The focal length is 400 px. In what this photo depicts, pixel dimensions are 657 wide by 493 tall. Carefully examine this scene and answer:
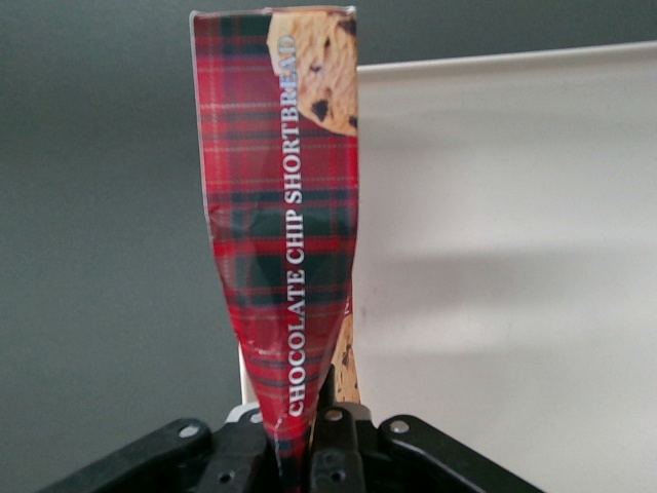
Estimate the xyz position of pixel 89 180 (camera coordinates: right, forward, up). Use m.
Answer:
(-0.142, 0.233, 0.042)

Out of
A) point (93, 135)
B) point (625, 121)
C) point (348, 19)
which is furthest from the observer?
point (93, 135)

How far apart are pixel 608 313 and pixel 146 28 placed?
0.999 ft

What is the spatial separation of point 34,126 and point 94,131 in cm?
3.8

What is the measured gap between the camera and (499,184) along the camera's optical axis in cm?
21.4

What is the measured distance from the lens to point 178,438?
10.5cm

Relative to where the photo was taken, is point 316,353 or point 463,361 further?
point 463,361

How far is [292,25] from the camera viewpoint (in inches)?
3.66

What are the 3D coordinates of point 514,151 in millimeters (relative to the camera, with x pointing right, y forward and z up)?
(99, 213, 54)

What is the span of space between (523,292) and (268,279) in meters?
0.17

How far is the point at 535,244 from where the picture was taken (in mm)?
214

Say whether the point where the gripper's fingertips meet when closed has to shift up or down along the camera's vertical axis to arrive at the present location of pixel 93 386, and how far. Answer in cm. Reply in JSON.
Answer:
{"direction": "down", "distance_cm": 2.8}

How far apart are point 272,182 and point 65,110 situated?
8.24 inches

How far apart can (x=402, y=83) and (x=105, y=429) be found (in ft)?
0.87

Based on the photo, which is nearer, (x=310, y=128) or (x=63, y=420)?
(x=310, y=128)

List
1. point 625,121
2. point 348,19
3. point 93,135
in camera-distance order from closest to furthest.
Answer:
point 348,19
point 625,121
point 93,135

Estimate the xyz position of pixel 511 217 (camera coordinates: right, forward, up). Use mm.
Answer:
(97, 214, 19)

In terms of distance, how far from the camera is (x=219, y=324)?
22.9 cm

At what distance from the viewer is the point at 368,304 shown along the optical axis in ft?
0.73

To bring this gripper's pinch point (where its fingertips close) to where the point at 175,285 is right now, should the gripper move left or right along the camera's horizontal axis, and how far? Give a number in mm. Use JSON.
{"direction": "left", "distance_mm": 78}

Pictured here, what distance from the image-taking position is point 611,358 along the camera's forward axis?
213 millimetres

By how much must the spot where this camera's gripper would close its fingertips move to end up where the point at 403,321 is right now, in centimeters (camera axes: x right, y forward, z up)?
(5.2, 5.7, 1.4)

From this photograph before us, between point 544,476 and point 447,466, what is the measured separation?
0.564 ft

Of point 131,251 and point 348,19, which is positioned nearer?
point 348,19

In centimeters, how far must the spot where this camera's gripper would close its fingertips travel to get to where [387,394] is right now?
7.8

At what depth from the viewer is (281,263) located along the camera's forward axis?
0.322 ft

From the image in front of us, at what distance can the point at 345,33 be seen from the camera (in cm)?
9.4
